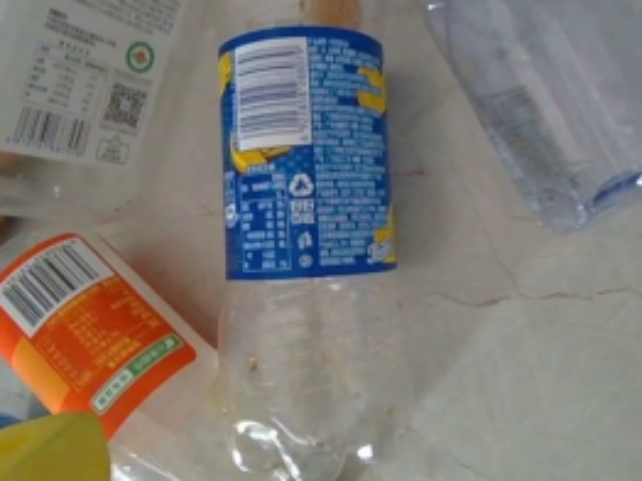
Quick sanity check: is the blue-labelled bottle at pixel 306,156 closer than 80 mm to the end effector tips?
no

